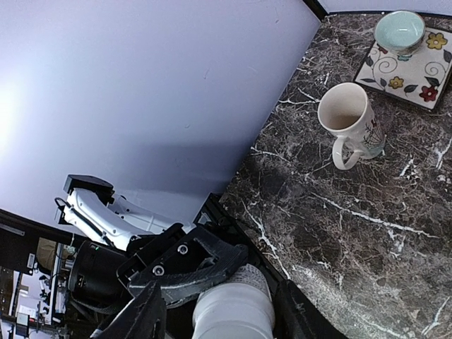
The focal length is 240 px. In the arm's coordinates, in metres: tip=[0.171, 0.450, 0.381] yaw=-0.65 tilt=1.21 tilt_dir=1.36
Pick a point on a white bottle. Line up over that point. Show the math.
White bottle: pixel (236, 310)
Going straight down, the gripper lands at: (220, 292)
Offset right in the image ≈ 0.017 m
Offset up in the image ≈ -0.008 m
Image right, in the arm's axes = (cos(yaw), sin(yaw)) = (cos(-0.65), sin(-0.65)) = (0.796, -0.605)
Image up, in the arm's axes = (-sin(yaw), cos(yaw)) = (0.605, 0.796)
Move = offset right * image right + offset up * image up = 0.017 * (0.796, -0.605) + (-0.008) * (0.605, 0.796) = (0.009, -0.017) m
Goal = tip + move = (0.171, 0.450) + (0.009, -0.017) = (0.180, 0.433) m
Length of the move = sqrt(0.009^2 + (-0.017)^2) = 0.019 m
Lined up before the move (within 0.02 m)? 0.019 < 0.02, so yes
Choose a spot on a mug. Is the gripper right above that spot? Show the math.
Mug: pixel (346, 114)
Going straight down, the gripper lands at: (220, 292)
Offset right in the image ≈ 0.027 m
Offset up in the image ≈ 0.279 m
Image right, in the arm's axes = (cos(yaw), sin(yaw)) = (cos(-0.65), sin(-0.65)) = (0.796, -0.605)
Image up, in the arm's axes = (-sin(yaw), cos(yaw)) = (0.605, 0.796)
Move = offset right * image right + offset up * image up = 0.027 * (0.796, -0.605) + 0.279 * (0.605, 0.796) = (0.190, 0.206) m
Goal = tip + move = (0.171, 0.450) + (0.190, 0.206) = (0.361, 0.656) m
Length of the move = sqrt(0.190^2 + 0.206^2) = 0.280 m
Lined up (within 0.02 m)? 0.280 >= 0.02, so no
